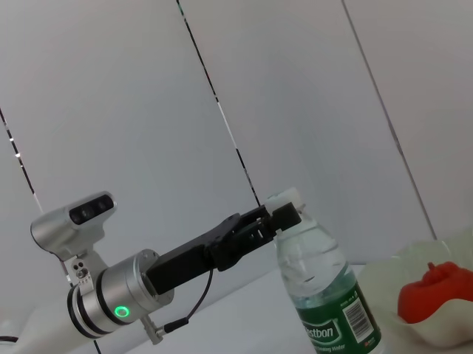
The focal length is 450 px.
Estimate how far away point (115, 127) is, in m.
0.887
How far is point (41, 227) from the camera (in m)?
0.412
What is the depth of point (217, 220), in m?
0.943
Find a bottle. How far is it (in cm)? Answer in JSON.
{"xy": [319, 279], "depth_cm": 37.4}
